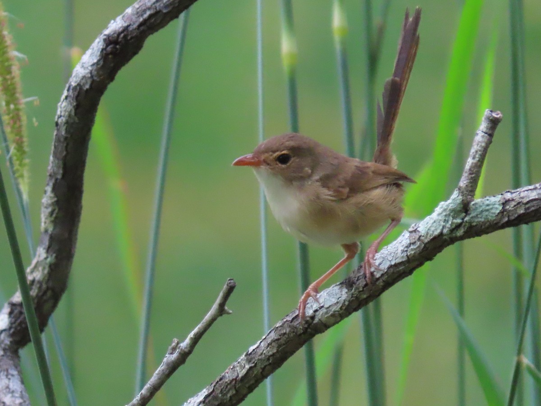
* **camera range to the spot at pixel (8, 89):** 0.268m
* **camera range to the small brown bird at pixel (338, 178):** 0.312m
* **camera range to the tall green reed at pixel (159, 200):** 0.323m
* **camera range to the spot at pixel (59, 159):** 0.299m
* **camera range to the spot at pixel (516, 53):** 0.310m
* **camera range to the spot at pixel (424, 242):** 0.252m
